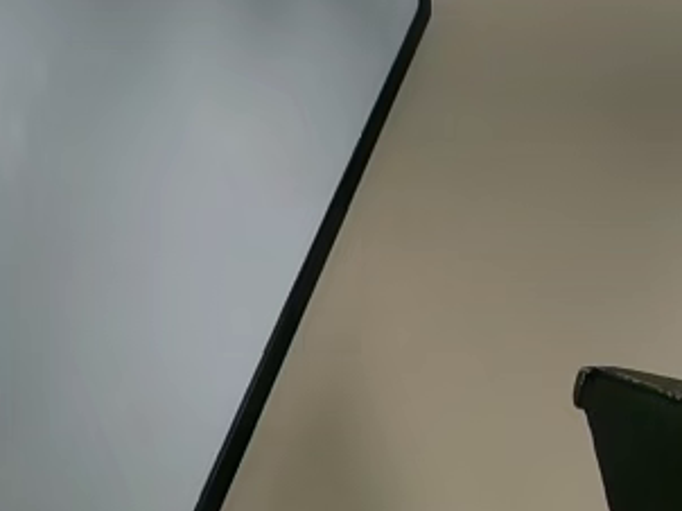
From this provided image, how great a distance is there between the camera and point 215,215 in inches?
7.29

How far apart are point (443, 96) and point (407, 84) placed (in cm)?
1.0

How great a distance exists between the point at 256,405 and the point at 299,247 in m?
0.041

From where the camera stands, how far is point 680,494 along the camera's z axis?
87mm

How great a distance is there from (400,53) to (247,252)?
9.3 centimetres

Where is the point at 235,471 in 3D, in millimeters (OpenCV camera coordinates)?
(-21, 42, 172)

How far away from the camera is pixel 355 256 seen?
21.2 cm

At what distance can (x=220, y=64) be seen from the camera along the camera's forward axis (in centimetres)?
19.6

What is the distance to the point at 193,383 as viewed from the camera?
16.9cm

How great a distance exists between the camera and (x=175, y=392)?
0.164 meters

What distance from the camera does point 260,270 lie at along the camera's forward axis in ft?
0.633

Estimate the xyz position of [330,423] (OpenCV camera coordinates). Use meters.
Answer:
(-0.002, 0.034, 0.181)

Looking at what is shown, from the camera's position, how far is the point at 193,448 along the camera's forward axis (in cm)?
16.5

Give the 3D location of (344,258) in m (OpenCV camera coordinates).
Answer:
(0.000, 0.001, 0.211)

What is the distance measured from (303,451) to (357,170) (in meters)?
0.080

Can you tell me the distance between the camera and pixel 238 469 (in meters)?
0.173
